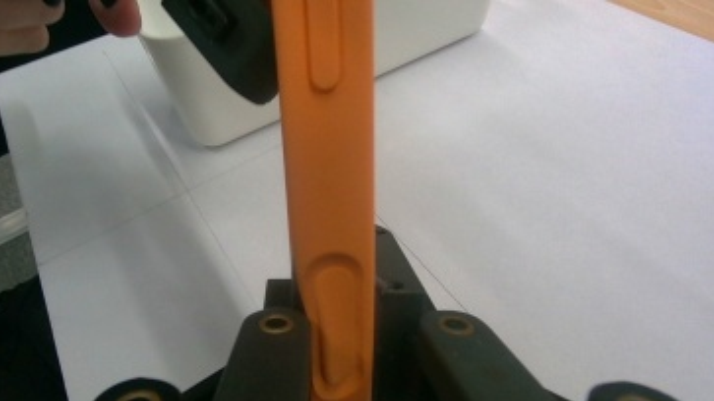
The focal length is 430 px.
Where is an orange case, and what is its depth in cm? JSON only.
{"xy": [323, 26], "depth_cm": 6.3}
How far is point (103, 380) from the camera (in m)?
0.227
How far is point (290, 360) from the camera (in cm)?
6.5
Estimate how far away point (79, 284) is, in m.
0.264
